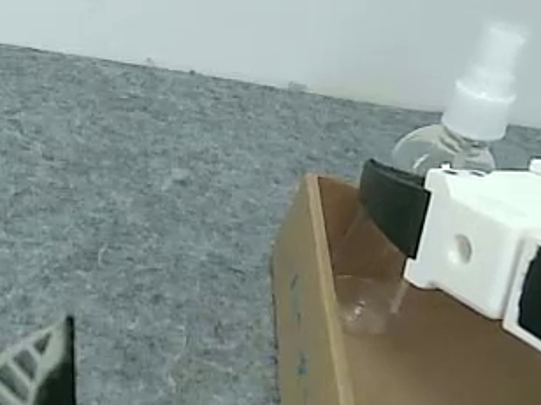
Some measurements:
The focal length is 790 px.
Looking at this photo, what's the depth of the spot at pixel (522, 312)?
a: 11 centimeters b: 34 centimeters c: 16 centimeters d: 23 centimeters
d: 23 centimeters
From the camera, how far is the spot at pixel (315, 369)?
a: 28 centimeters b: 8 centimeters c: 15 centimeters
a: 28 centimeters
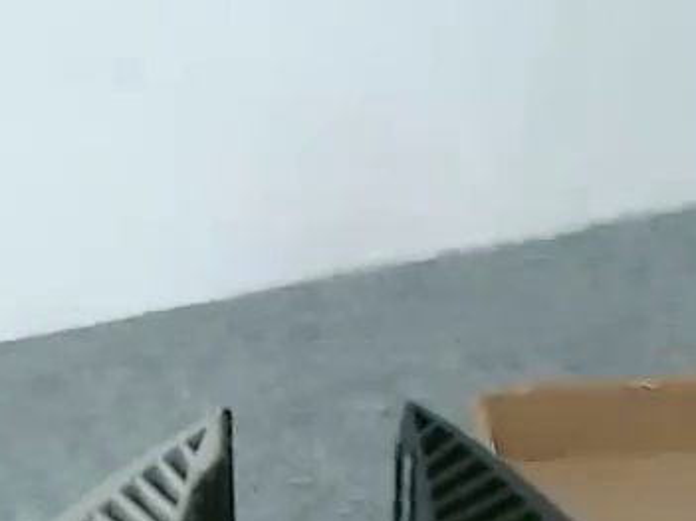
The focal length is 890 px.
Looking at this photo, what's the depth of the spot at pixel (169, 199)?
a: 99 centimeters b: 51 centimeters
b: 51 centimeters
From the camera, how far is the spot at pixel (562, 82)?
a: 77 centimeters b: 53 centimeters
b: 53 centimeters
